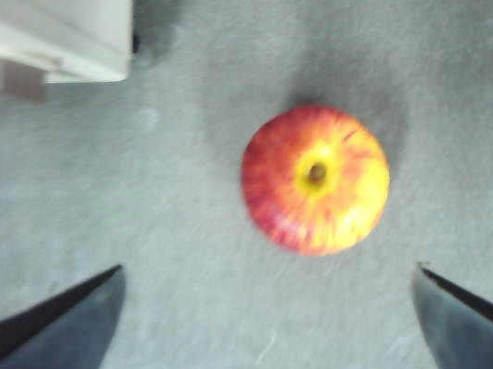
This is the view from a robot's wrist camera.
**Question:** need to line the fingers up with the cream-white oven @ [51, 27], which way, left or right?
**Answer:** Left

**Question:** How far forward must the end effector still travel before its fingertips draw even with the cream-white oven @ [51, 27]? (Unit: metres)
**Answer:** 0.066 metres

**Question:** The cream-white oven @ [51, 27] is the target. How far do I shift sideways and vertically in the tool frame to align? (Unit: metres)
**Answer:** 0.089 metres left, 0.075 metres up

